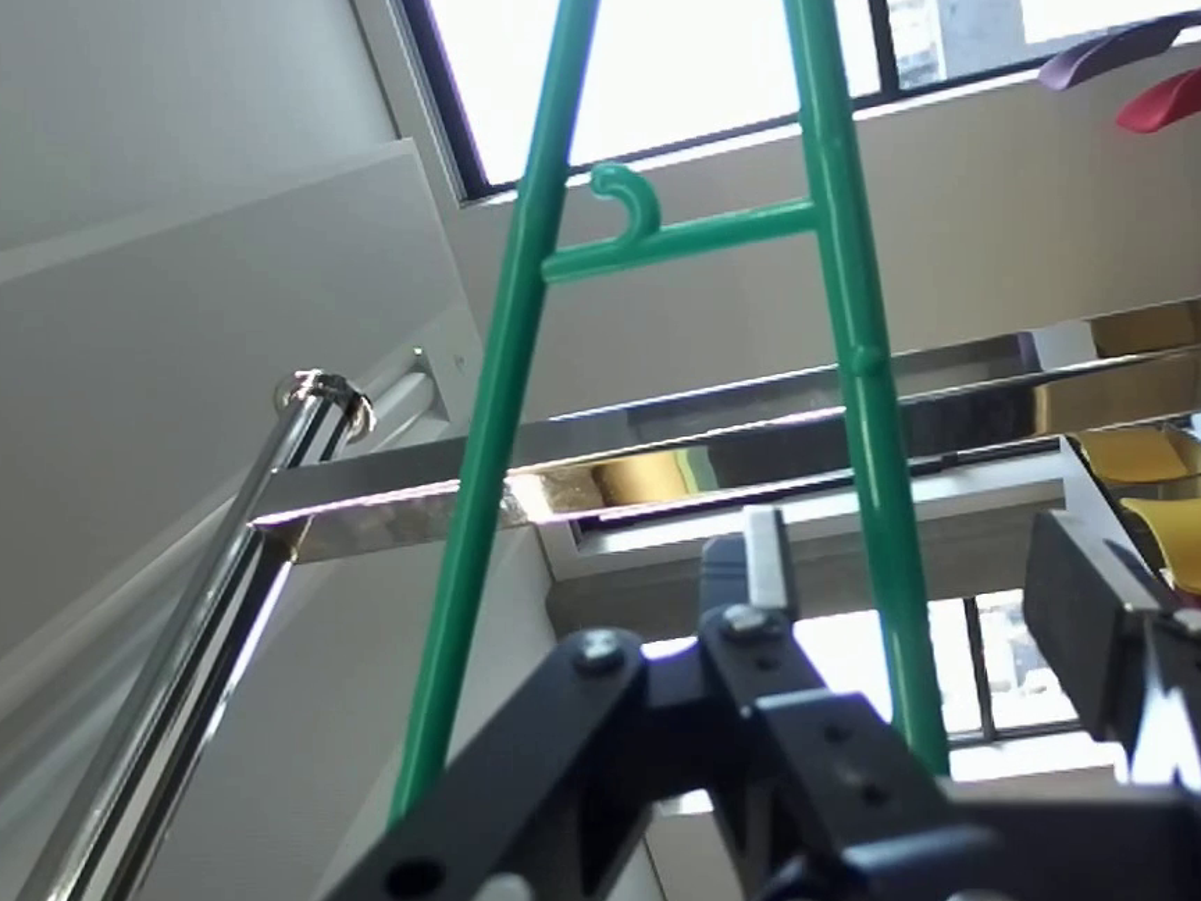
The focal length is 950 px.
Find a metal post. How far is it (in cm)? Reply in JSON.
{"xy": [84, 883], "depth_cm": 23.4}
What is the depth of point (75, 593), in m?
1.23
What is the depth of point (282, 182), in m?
1.84
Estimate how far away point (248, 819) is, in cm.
160.9
